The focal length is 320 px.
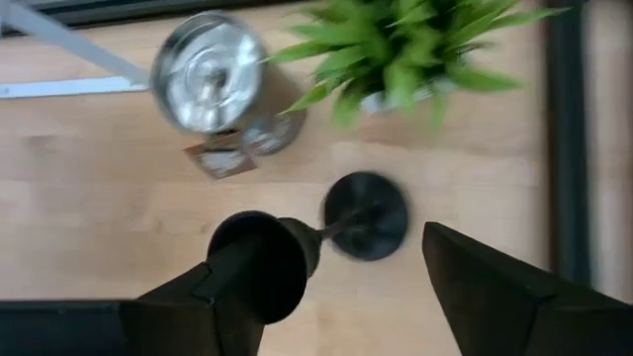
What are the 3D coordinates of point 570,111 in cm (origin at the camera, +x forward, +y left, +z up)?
(21.0, -16.8, 4.5)

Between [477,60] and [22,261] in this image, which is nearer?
[477,60]

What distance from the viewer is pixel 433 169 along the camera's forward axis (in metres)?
0.235

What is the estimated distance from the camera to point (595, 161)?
213mm

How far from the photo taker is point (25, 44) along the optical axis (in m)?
0.298

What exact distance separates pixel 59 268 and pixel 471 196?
0.352 meters

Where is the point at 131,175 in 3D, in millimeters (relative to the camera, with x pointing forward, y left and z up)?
(274, 162, 3)

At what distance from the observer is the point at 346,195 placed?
0.783 ft

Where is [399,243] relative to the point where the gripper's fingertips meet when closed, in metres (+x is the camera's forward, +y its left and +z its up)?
(0.123, -0.048, -0.028)

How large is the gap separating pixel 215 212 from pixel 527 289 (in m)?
0.235

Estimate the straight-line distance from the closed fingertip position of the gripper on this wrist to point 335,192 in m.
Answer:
0.132

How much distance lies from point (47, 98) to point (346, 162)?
0.928ft

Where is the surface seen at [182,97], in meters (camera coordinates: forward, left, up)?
(0.172, 0.073, 0.044)

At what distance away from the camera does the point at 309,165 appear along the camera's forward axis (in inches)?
9.83

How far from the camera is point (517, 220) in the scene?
0.224m

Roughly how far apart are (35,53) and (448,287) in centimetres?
39.5

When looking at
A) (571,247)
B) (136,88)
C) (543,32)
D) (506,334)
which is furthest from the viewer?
(136,88)

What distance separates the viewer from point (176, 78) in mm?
173

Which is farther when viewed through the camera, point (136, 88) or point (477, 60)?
point (136, 88)

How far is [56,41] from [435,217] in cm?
31.0

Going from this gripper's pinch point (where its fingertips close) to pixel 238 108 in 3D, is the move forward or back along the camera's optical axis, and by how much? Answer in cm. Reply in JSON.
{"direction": "forward", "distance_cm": 7.0}

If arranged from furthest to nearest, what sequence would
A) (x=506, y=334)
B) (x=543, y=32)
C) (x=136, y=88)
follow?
(x=136, y=88) > (x=543, y=32) > (x=506, y=334)

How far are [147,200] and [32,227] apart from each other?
120 mm

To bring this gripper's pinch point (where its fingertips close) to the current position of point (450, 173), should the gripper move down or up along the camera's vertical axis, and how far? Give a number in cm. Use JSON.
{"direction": "up", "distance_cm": 2.3}

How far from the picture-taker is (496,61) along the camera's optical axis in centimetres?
23.1

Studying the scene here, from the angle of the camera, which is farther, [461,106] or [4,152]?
[4,152]

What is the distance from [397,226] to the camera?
0.764 ft
